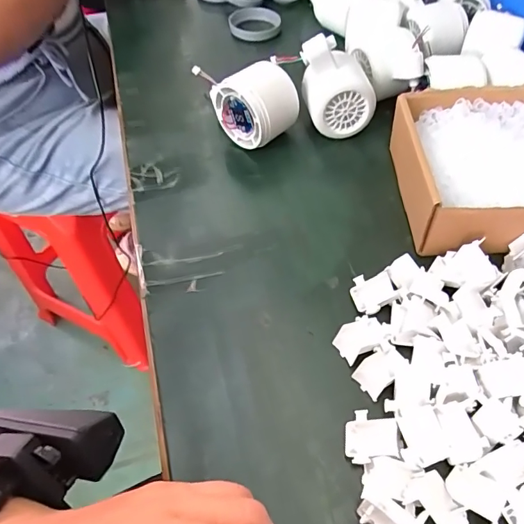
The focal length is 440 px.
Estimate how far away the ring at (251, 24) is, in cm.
51.7
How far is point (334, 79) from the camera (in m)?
0.37
